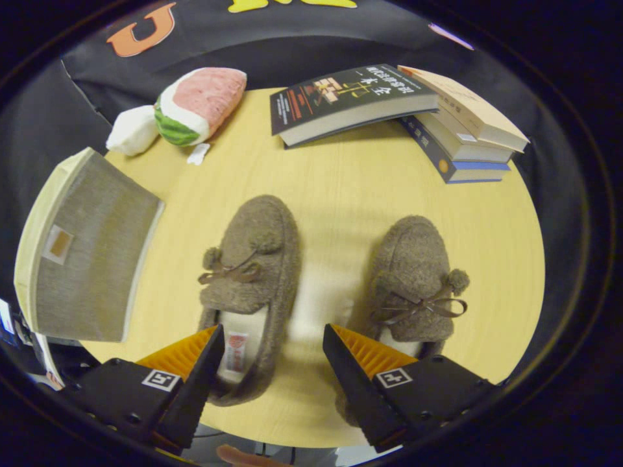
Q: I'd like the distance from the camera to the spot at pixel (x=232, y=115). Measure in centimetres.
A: 36.4 centimetres
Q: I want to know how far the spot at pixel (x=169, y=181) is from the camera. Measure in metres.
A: 0.287 metres
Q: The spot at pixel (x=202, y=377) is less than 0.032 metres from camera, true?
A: no
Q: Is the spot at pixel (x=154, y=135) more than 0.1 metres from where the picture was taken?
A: yes
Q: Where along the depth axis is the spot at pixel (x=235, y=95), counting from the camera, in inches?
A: 12.4 inches
